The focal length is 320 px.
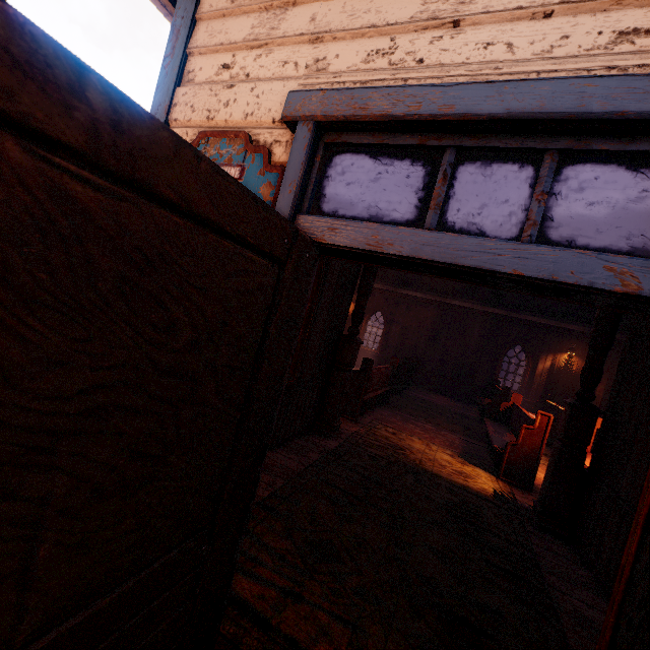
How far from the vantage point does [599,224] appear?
3887 millimetres

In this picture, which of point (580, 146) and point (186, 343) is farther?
point (580, 146)

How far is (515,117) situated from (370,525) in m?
3.39

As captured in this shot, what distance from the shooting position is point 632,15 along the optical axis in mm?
1139

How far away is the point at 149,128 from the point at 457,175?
4.85 m

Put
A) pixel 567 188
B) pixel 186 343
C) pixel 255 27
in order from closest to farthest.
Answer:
pixel 186 343
pixel 255 27
pixel 567 188

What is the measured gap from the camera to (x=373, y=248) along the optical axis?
1352 millimetres

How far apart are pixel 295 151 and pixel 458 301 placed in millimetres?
14055

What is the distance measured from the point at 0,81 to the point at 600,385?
16064mm

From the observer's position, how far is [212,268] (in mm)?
955

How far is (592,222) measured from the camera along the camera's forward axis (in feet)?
12.8

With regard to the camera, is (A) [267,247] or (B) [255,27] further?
(B) [255,27]

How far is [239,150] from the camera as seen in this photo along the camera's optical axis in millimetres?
1726

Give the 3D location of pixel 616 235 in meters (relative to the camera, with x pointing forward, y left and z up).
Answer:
(4.02, -3.61, 1.11)

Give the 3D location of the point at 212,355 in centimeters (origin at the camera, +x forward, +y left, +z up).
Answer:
(105, 36, -10)

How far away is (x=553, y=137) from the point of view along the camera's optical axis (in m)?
1.15

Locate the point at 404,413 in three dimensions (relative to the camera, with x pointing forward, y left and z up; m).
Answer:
(8.48, -2.08, -2.32)

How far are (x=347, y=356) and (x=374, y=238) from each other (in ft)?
13.6

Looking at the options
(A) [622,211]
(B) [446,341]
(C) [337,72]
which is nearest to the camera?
(C) [337,72]

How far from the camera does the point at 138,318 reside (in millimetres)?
783

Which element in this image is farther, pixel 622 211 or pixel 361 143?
pixel 622 211

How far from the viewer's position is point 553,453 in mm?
4359

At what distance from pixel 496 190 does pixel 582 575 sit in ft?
15.2
